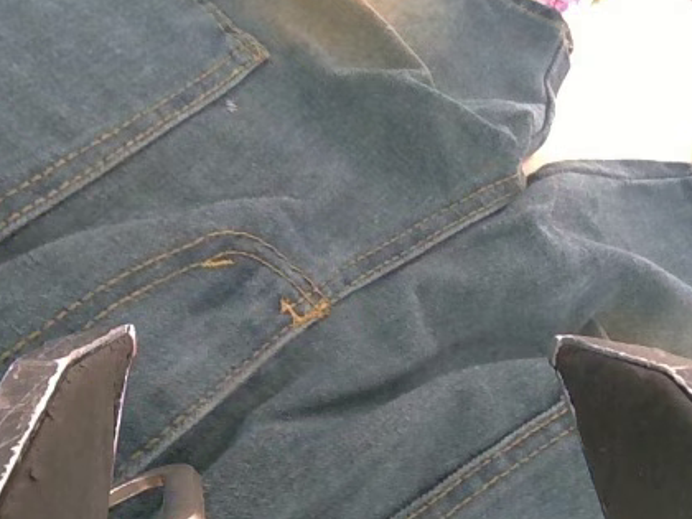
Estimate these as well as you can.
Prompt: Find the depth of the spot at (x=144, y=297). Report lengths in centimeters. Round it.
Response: Around 18 centimetres.

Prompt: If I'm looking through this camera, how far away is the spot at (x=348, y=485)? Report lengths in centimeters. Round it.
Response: Around 18 centimetres.

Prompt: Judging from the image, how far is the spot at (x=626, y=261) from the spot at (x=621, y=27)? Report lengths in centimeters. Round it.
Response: Around 26 centimetres.

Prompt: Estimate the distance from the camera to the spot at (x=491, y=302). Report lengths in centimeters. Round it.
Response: Around 24 centimetres.

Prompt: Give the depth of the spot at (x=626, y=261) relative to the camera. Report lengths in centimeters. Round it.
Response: Around 29 centimetres.

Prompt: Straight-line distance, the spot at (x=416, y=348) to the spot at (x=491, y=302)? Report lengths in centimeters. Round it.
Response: Around 4 centimetres.

